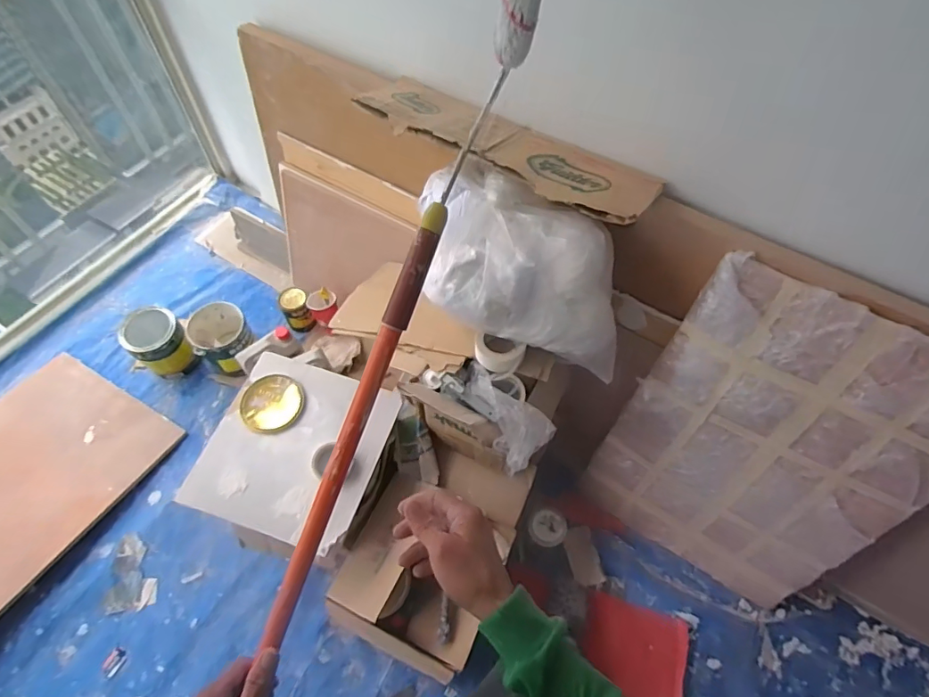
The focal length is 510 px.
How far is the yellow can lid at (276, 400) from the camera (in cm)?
126.7
